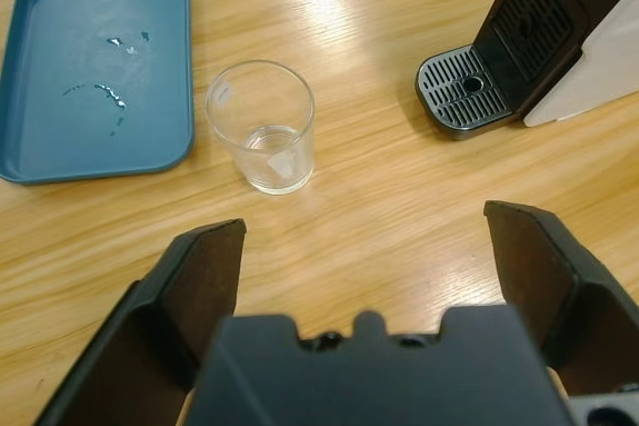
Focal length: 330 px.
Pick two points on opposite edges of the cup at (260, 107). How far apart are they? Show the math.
Real span ≈ 9.7 cm
Edge pixels: (260, 60), (260, 189)
Apparent span = 189 − 60 = 129 px
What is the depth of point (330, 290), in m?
0.282
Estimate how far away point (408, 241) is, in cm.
29.9
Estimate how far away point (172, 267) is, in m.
0.083
